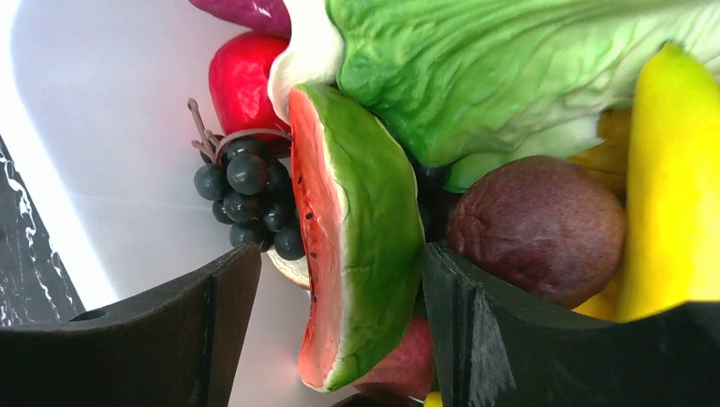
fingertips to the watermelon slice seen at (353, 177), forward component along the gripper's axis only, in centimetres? 1.0
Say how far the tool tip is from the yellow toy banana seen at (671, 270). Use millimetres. 107
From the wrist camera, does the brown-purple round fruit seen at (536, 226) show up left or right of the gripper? right
